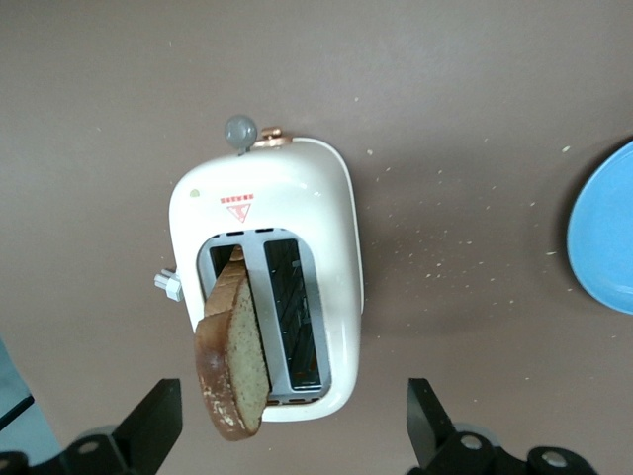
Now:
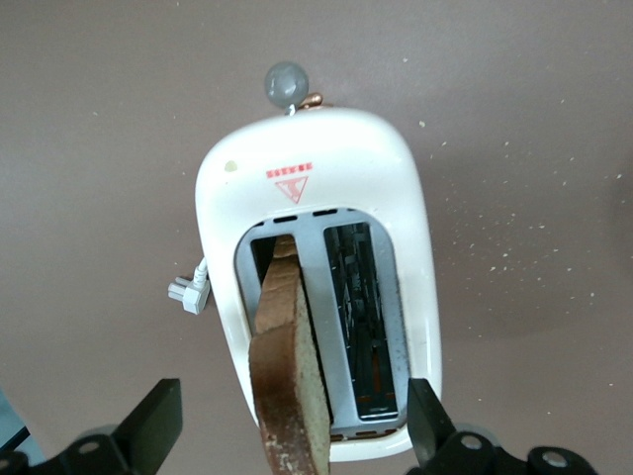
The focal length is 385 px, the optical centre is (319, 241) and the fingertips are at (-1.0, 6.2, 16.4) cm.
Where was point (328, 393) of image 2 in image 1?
[268, 367]
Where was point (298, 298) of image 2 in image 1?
[240, 293]
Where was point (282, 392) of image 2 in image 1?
[215, 357]
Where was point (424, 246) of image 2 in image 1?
[341, 259]
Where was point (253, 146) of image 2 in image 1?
[211, 179]
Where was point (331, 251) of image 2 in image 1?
[270, 259]
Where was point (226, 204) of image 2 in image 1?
[191, 220]
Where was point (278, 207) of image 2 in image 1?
[229, 224]
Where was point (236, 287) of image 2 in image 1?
[198, 282]
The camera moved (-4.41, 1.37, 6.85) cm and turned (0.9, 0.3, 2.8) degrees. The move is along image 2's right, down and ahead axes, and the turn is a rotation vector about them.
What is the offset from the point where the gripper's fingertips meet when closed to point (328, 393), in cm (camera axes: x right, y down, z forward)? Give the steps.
Match in image 1: (268, 367)
Lens distortion: small
Without the rotation = (268, 367) rotated by (-0.9, -0.3, -2.8) degrees = (272, 376)
Parallax in x = 272 − 328 = -56 px
Pixels from centre = 272 − 319 = -47 px
Depth = (focal length × move right − pixels from centre × move ahead) ÷ parallax = (385 × (-4.41) − (-47) × 6.85) ÷ (-56) = (-1697.85 − (-321.95)) ÷ (-56) = -1375.9 ÷ (-56) = 24.6 cm
Right of the camera = (x − centre x) × depth ÷ focal length = (328 − 319) × 24.6 ÷ 385 = 0.6 cm
Down from the camera = (y − centre y) × depth ÷ focal length = (393 − 241) × 24.6 ÷ 385 = 9.7 cm
From the fingertips = (right, down, depth) − fingertips = (0.6, 9.7, 24.6) − (-1.0, 6.2, 16.4) = (1.6, 3.5, 8.2) cm
Between the fingers? no
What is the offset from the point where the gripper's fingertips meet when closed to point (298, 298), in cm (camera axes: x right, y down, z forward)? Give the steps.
Match in image 1: (240, 293)
Lens distortion: small
Without the rotation = (240, 293) rotated by (-0.9, -0.3, -2.8) degrees = (241, 303)
Parallax in x = 241 − 298 = -57 px
Pixels from centre = 241 − 319 = -78 px
Depth = (focal length × move right − pixels from centre × move ahead) ÷ parallax = (385 × (-4.41) − (-78) × 6.85) ÷ (-57) = (-1697.85 − (-534.3)) ÷ (-57) = -1163.55 ÷ (-57) = 20.4 cm
Right of the camera = (x − centre x) × depth ÷ focal length = (298 − 319) × 20.4 ÷ 385 = -1.1 cm
Down from the camera = (y − centre y) × depth ÷ focal length = (298 − 241) × 20.4 ÷ 385 = 3.0 cm
From the fingertips = (right, down, depth) − fingertips = (-1.1, 3.0, 20.4) − (-1.0, 6.2, 16.4) = (-0.1, -3.2, 4.0) cm
Between the fingers? no
